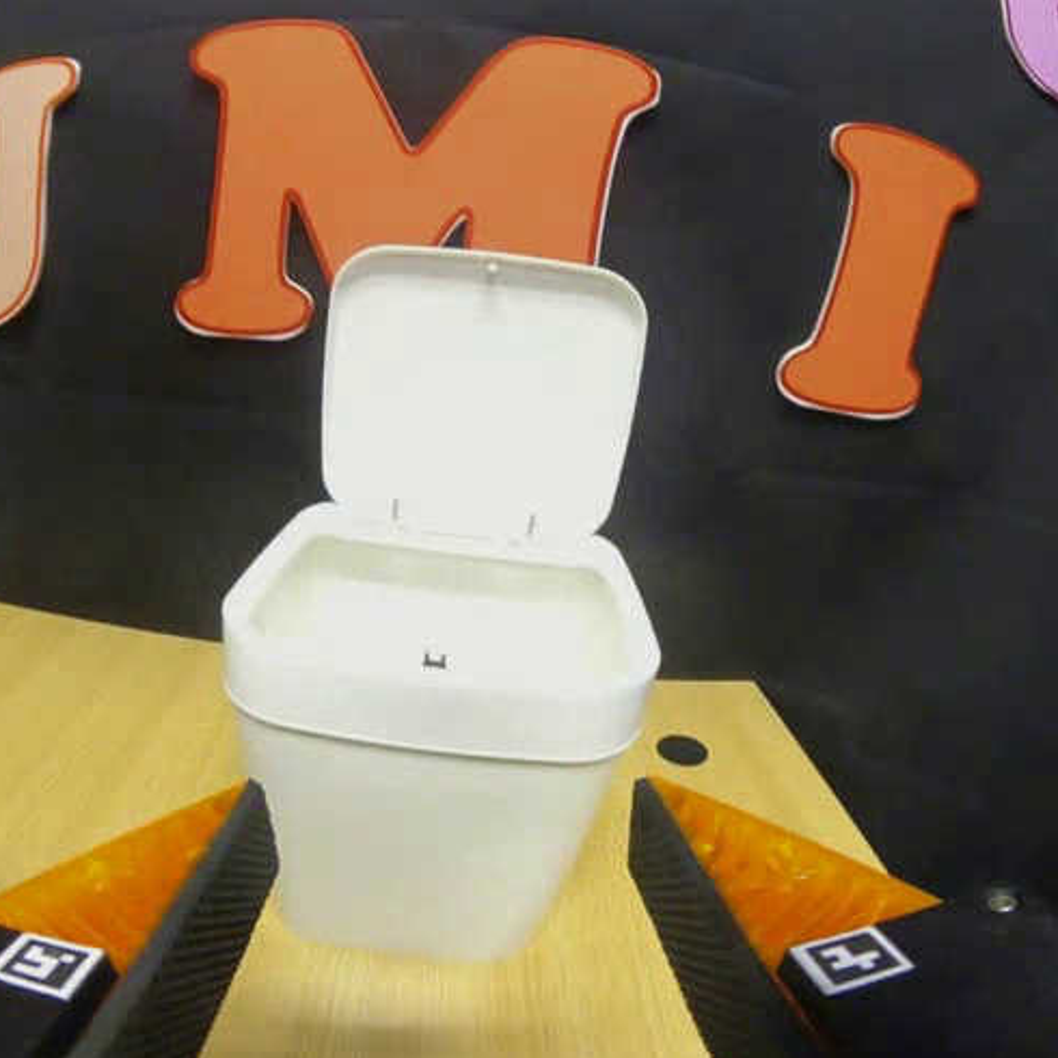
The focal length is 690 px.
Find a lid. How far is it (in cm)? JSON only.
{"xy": [482, 344], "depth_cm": 38.0}
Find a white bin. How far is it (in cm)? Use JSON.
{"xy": [376, 726], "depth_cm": 25.1}
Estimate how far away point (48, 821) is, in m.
0.391
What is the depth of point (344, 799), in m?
0.269
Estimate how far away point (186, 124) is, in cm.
42.1
